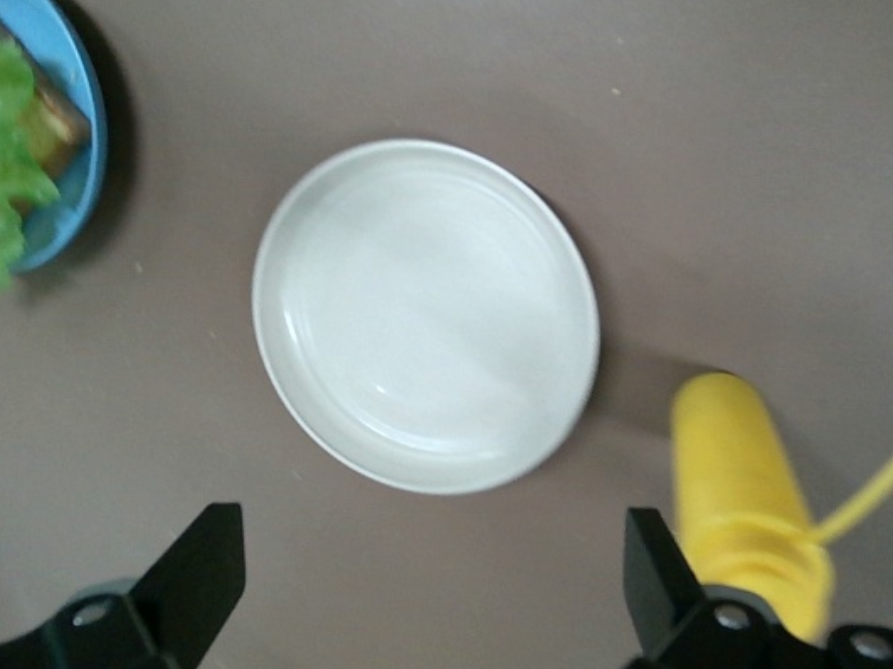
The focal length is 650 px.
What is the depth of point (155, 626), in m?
0.11
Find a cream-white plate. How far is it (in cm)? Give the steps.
Position in the image: (424, 311)
Edges: (264, 236), (586, 397)
Size in the image = √((586 - 264)² + (397 - 236)²) = 360 px
Physical size ≈ 19.7 cm
Depth = focal length × physical size / size in the image = 650 × 19.7 / 360 = 35.6 cm
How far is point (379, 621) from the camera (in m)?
0.44
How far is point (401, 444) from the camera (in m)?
0.39
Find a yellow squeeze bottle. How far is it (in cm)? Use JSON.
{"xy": [750, 535], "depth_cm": 21.3}
